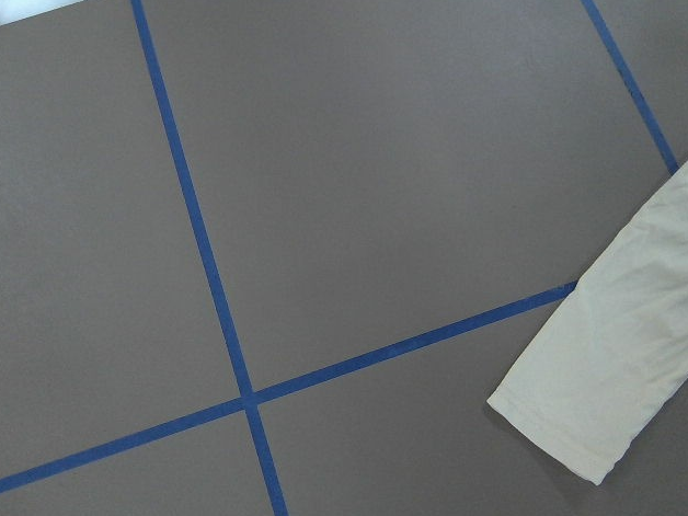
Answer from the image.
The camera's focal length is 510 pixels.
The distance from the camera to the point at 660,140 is 17.4in.
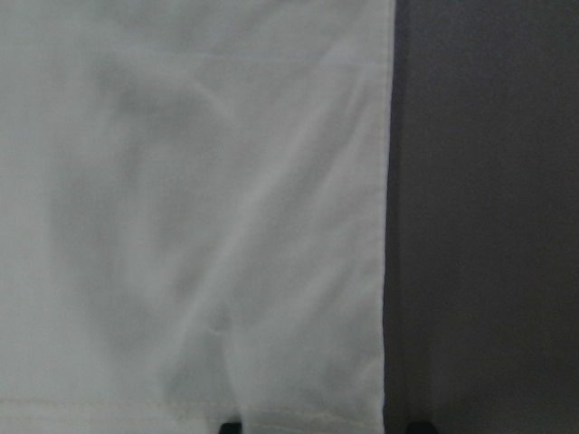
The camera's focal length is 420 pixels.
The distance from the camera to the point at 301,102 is 5.3in.
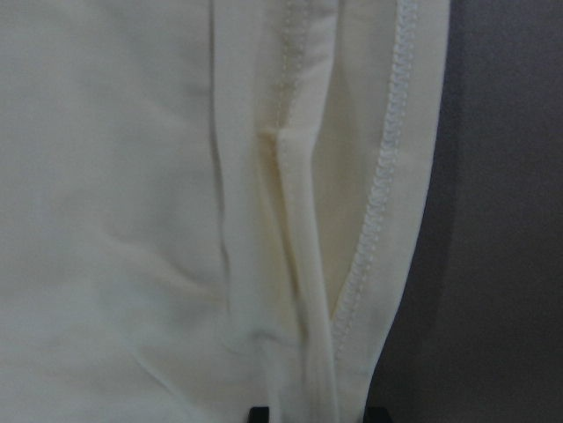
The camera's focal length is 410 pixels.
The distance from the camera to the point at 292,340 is 6.0in.
